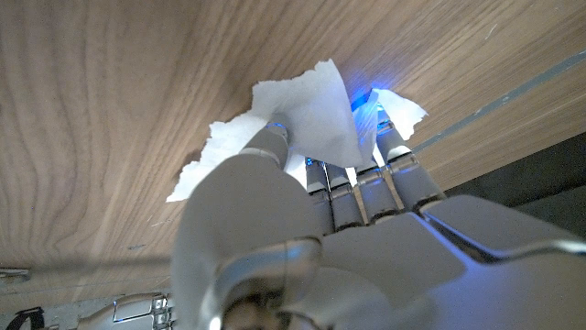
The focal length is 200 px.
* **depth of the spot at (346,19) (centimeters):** 8.3
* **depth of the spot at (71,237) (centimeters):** 18.3
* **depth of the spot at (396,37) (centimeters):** 9.3
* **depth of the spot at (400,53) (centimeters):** 9.9
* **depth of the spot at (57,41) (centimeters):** 7.2
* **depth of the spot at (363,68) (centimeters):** 10.2
